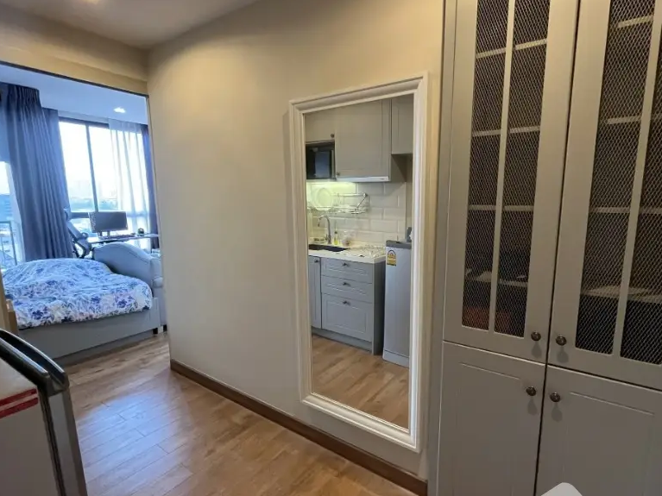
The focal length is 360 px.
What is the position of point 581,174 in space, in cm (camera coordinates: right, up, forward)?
(81, 24, 107)

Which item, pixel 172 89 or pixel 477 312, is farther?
pixel 172 89

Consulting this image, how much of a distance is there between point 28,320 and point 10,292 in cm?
64

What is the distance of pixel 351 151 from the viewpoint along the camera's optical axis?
3.32 m

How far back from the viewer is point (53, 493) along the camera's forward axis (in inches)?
38.9

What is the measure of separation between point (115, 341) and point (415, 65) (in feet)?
12.1

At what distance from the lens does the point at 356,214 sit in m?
3.79

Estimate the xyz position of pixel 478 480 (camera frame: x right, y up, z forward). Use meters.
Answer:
(0.61, -0.95, 1.38)

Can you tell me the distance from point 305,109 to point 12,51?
172 centimetres

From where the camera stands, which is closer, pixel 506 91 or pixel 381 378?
pixel 506 91

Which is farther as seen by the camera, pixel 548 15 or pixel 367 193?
pixel 367 193

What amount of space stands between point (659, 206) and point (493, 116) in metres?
0.60

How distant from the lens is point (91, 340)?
11.5 feet

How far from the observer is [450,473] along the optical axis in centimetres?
146

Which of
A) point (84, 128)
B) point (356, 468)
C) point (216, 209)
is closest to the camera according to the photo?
point (356, 468)

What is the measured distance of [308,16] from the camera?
184 centimetres

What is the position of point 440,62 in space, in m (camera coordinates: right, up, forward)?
(0.45, 0.75, 1.41)

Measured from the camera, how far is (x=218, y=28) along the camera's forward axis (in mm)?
2283

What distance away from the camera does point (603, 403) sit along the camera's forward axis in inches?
42.5

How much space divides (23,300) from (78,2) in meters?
2.59

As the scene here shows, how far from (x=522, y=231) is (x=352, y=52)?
1148 millimetres

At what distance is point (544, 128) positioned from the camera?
1.12 metres

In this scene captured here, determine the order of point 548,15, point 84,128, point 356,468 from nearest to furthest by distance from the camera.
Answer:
point 548,15 → point 356,468 → point 84,128
